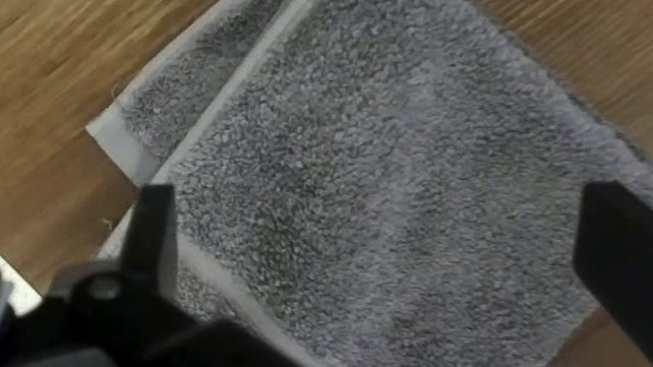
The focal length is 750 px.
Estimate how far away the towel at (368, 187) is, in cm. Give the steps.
Physical size: about 17.1 cm
Edge pixels: (185, 31), (560, 350)
Size in the image = sqrt((560 - 185)^2 + (350 - 31)^2) = 492 px
Depth = focal length * physical size / size in the image = 750 * 17.1 / 492 = 26.1 cm
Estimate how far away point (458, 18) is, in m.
0.23
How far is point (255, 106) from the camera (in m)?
0.25
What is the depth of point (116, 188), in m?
0.28
